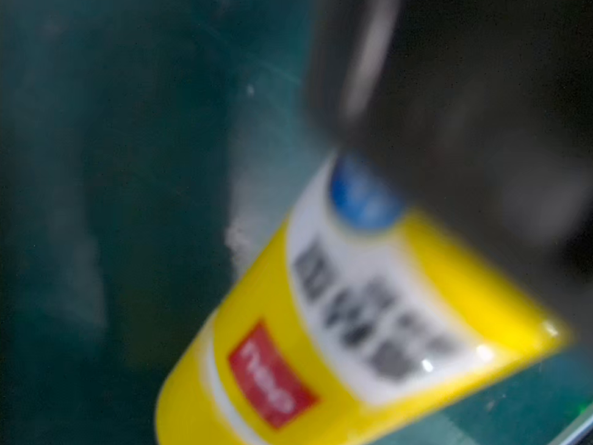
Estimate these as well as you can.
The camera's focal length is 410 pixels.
Please verify whether the lens is less than 14 centimetres from the spot at pixel <250, 4>.
Answer:
yes
Of the two, the spot at pixel <186, 75> and the spot at pixel <224, 276>, which is closest to the camera?
Answer:
the spot at pixel <186, 75>
Given the spot at pixel <153, 367> and the spot at pixel <10, 59>, return the one farther from the camera.
Answer:
the spot at pixel <153, 367>
Report the depth value at the spot at pixel <582, 421>. (Unit: centimeters) Roughly is fine.
Answer:
25 centimetres
How far does the spot at pixel <75, 331> lie from the point of view of this shot, in centimeters? Roughly is fine.
Answer:
7 centimetres
How far are the spot at pixel <224, 276> and the spot at pixel <10, 59> from each other, in centimeters? Roughly is fine.
Answer:
5 centimetres
